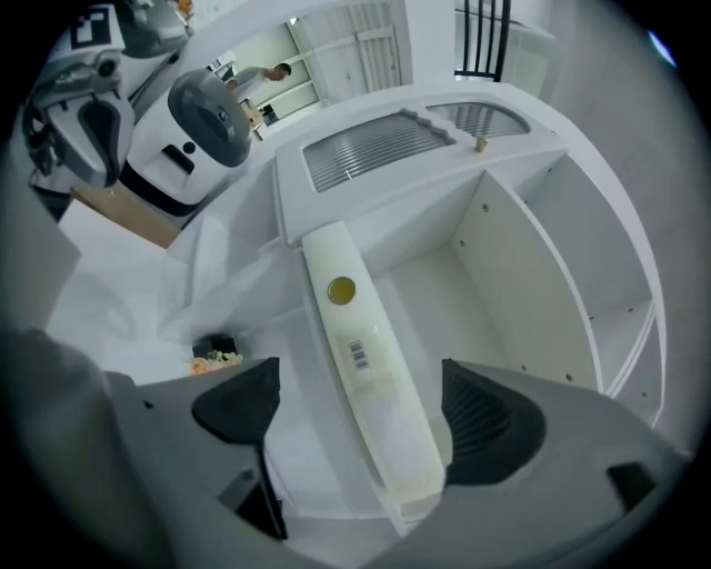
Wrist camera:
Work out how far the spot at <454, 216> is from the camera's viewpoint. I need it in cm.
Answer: The depth is 29.4 cm.
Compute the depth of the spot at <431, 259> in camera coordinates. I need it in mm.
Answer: Looks like 415 mm.
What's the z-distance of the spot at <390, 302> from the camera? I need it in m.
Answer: It's 0.406 m away.
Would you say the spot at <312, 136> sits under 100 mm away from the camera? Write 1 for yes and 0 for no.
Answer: 0
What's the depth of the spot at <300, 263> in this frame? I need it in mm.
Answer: 216 mm.
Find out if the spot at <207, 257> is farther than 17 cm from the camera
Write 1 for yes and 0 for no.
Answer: 1
